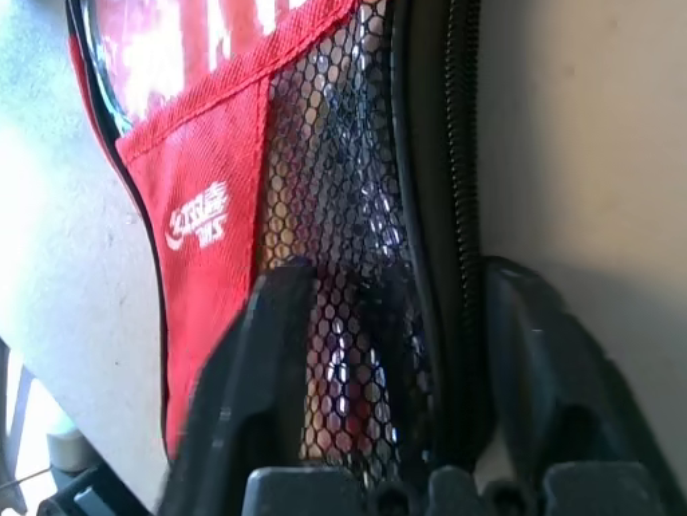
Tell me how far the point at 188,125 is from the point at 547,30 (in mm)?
112

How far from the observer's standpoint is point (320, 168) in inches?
5.06

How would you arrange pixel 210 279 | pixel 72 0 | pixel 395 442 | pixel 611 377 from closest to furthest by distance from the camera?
pixel 611 377
pixel 395 442
pixel 210 279
pixel 72 0

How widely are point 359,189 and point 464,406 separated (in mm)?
51

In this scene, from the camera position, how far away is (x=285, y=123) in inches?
5.44

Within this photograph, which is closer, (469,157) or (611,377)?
(611,377)

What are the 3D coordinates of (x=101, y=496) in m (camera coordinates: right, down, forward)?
(-0.172, 0.169, 0.378)

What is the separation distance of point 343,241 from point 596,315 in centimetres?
5.7

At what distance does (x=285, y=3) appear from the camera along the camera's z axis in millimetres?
144

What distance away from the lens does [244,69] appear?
15.2 cm

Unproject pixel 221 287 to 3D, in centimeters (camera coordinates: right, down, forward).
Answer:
(-3.6, 0.9, 15.5)

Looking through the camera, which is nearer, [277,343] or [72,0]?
[277,343]

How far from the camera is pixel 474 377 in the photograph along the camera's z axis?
108mm

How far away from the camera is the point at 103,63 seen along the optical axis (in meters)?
0.216

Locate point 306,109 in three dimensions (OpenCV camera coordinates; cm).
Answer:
(-0.9, -3.8, 13.2)

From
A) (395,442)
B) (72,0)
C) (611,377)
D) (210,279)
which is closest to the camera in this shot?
(611,377)

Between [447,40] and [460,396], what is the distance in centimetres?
7.5

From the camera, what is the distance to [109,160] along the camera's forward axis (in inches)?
8.74

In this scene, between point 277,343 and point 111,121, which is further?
point 111,121

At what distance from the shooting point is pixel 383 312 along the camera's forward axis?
11.5 cm

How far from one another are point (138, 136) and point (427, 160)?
4.96 inches

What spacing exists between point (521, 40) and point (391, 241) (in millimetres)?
56

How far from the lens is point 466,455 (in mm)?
109
